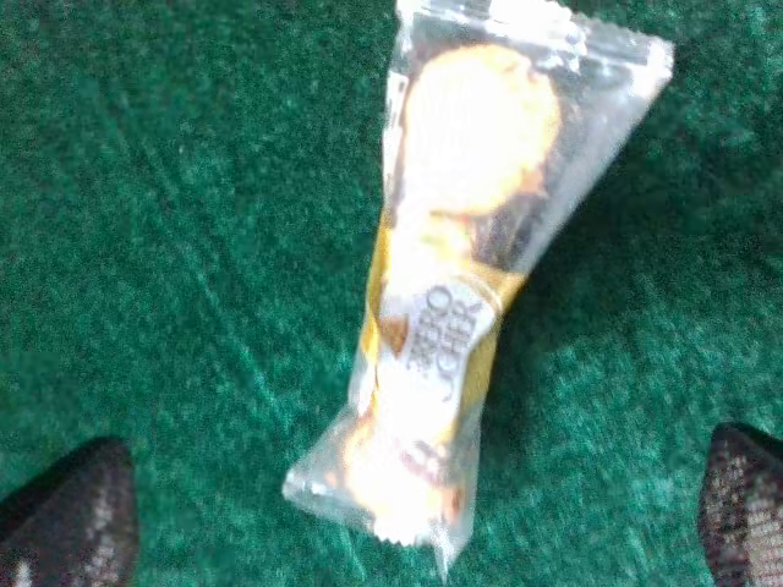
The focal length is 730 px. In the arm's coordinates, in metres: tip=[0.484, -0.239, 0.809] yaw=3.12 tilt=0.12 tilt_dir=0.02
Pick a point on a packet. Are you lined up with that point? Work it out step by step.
Packet: at (515, 98)
Where the gripper would land: (433, 359)
Error right in the picture ≈ 0.016 m
Error up in the picture ≈ 0.053 m
Picture right, in the arm's axes = (cos(yaw), sin(yaw)) = (cos(3.12), sin(3.12)) = (-1.000, 0.022)
Picture up, in the arm's axes = (-sin(yaw), cos(yaw)) = (-0.022, -1.000)
Move = error right * picture right + error up * picture up = 0.016 * (-1.000, 0.022) + 0.053 * (-0.022, -1.000) = (-0.017, -0.053) m
New position = tip + move = (0.484, -0.239) + (-0.017, -0.053) = (0.467, -0.292) m
Distance to move = sqrt((-0.017)^2 + (-0.053)^2) = 0.056 m
Lined up (within 0.02 m)? 0.056 >= 0.02, so no
